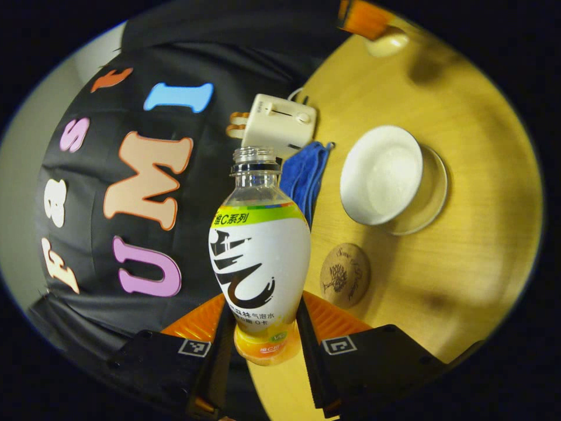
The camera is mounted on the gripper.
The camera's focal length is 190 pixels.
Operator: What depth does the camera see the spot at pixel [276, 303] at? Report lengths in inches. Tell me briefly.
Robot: The camera sees the spot at pixel [276, 303] at a depth of 3.7 in.
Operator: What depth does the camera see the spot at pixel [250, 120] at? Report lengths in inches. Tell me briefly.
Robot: The camera sees the spot at pixel [250, 120] at a depth of 13.3 in.
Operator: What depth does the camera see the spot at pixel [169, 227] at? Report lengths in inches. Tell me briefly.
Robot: The camera sees the spot at pixel [169, 227] at a depth of 21.7 in.
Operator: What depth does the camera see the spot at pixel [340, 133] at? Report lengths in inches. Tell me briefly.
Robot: The camera sees the spot at pixel [340, 133] at a depth of 10.9 in.
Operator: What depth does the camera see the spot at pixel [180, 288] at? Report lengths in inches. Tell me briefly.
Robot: The camera sees the spot at pixel [180, 288] at a depth of 22.2 in.
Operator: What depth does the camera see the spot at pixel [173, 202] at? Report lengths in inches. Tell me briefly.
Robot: The camera sees the spot at pixel [173, 202] at a depth of 21.7 in.
